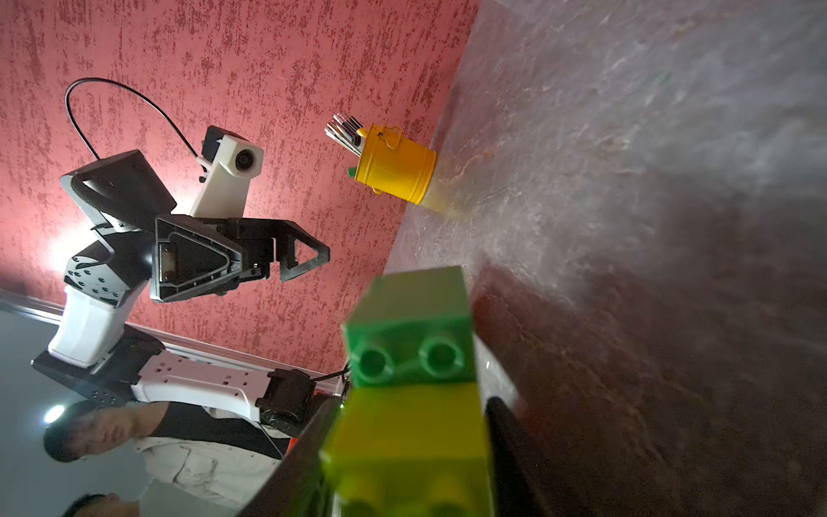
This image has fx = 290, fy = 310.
Input: How far do I need to slide sideways to line up with the yellow cup located at column 394, row 165, in cm? Roughly is fine.
Output: left by 3
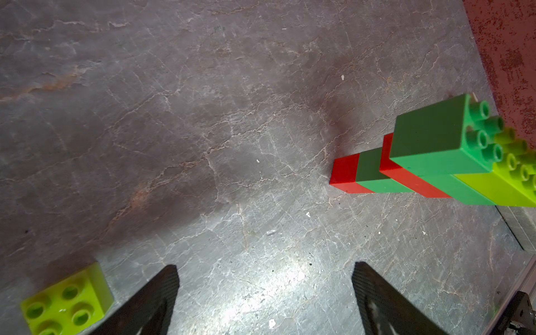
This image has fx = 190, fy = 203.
Input: How far do I need to slide sideways to line up with the loose lime brick located at column 67, row 301, in cm? Roughly is fine.
Output: left by 12
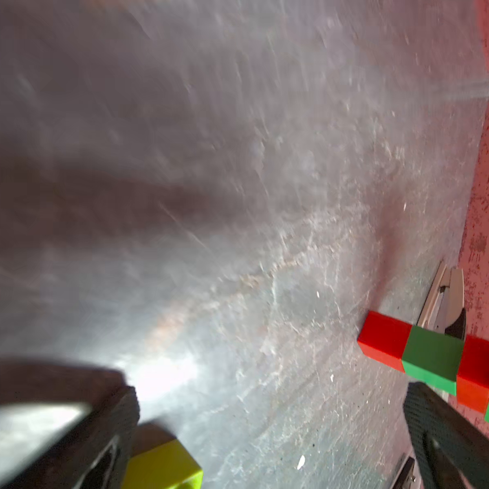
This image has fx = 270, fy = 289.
Input: How far do I need to slide sideways to line up with the lime brick located at column 164, row 466, in cm? Roughly is fine.
Output: left by 4
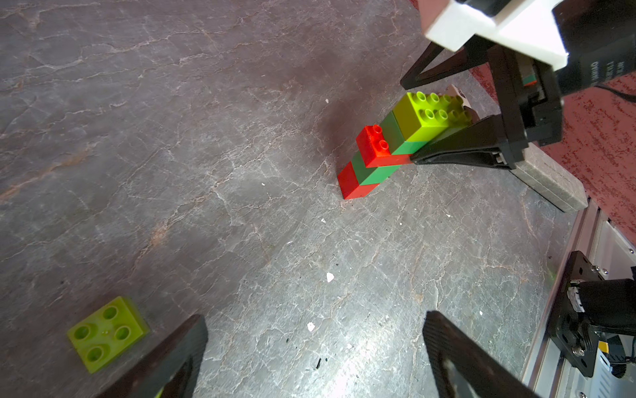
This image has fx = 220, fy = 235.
Input: How far do I need to slide sideways to line up with the loose lime brick located at column 107, row 332, in cm? Roughly is fine.
Output: left by 14
